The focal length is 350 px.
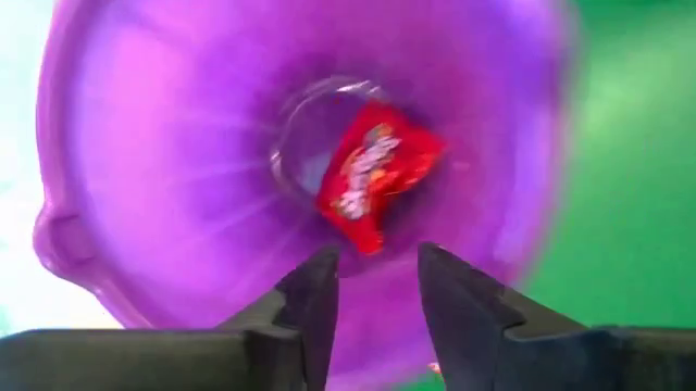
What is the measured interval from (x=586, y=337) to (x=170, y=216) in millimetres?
158

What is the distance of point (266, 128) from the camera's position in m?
0.217

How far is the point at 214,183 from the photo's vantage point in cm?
18.5

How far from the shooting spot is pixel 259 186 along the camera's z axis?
213mm

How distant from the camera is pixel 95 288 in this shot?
4.78 inches

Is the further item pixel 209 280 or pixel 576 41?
pixel 576 41

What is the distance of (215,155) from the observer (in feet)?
0.613

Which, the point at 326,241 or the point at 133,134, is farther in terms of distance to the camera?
the point at 326,241

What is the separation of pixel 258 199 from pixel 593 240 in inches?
8.36

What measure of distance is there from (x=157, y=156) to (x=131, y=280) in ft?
0.181

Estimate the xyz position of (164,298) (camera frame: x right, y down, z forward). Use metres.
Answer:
(-0.071, 0.038, 0.135)

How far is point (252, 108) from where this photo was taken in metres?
0.200

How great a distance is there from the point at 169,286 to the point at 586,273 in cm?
24.3

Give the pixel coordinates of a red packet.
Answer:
(374, 173)

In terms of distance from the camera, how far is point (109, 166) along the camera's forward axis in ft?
0.442

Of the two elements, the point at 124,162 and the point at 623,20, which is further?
the point at 623,20

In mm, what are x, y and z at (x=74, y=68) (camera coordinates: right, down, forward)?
(-93, -44, 117)

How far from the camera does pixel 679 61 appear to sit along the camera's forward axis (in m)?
0.203
